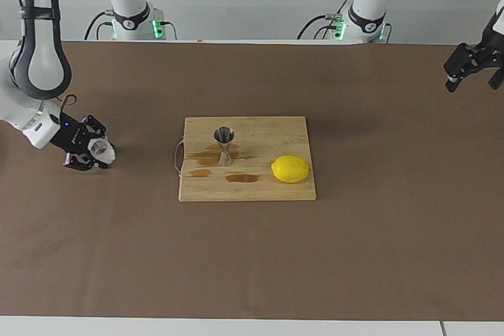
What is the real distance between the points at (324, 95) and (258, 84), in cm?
19.7
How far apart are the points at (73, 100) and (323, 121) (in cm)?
71.4
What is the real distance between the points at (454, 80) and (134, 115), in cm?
78.6
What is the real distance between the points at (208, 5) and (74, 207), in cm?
126.2
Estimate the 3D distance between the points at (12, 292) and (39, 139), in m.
0.32
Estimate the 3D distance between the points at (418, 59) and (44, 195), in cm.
112.8
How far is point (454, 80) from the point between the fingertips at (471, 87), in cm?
6.4
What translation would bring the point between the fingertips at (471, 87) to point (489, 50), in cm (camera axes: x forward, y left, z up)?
-9.0, 2.3, 5.7
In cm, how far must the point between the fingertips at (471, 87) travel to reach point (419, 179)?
31.2
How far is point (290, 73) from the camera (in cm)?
117.7
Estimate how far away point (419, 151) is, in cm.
101.6
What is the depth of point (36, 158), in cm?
99.1
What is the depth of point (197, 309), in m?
0.79
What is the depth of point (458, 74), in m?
0.69
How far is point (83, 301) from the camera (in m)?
0.80
